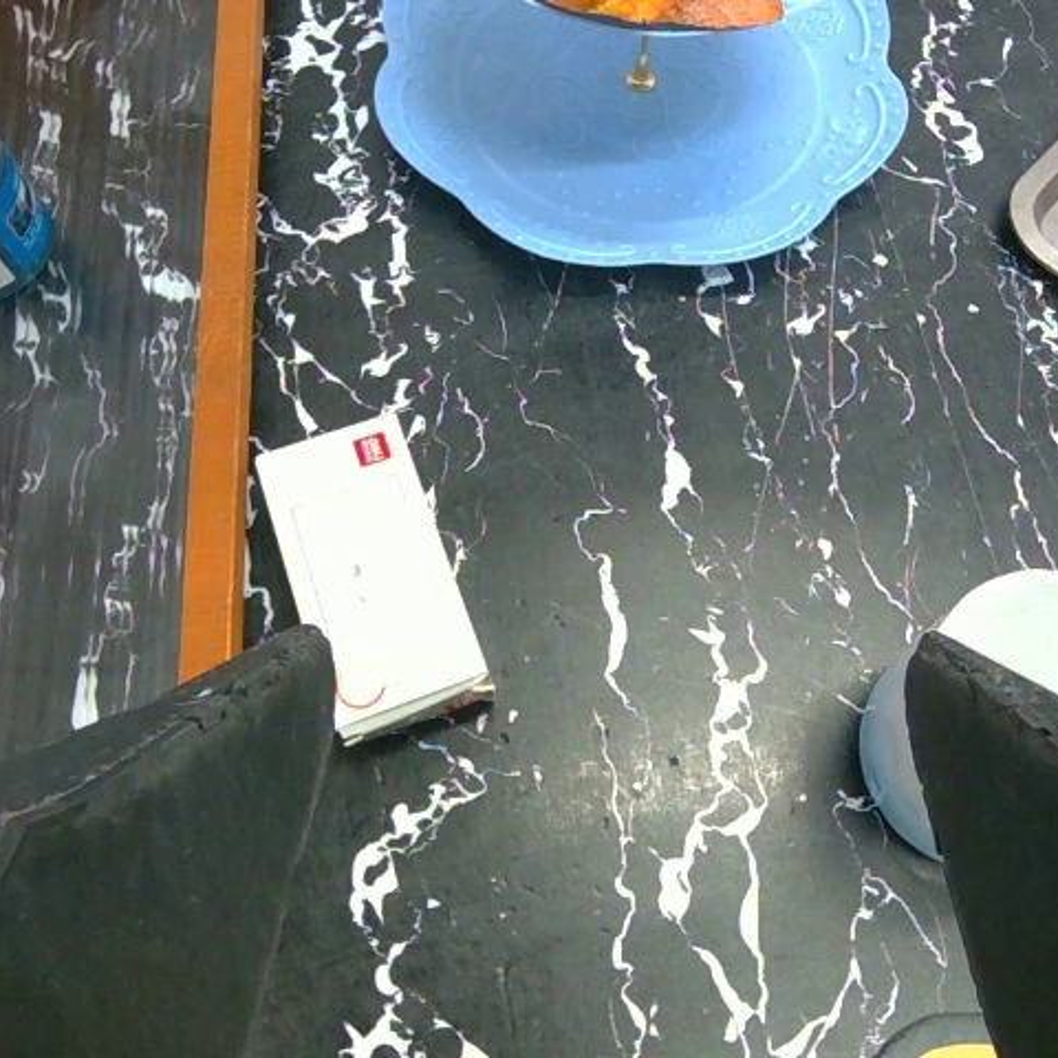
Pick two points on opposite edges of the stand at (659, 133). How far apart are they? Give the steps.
True size: about 24.4 cm
Edge pixels: (384, 133), (902, 133)
Apparent size = 902 - 384 = 518 px
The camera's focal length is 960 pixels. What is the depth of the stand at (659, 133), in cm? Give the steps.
Distance from the camera = focal length * true size / apparent size = 960 * 24.4 / 518 = 45.2 cm
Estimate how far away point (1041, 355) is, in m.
0.436
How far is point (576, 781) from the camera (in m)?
0.350
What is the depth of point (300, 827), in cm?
13.6
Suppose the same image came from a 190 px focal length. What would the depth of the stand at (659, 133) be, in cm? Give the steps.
Distance from the camera = focal length * true size / apparent size = 190 * 24.4 / 518 = 8.9 cm
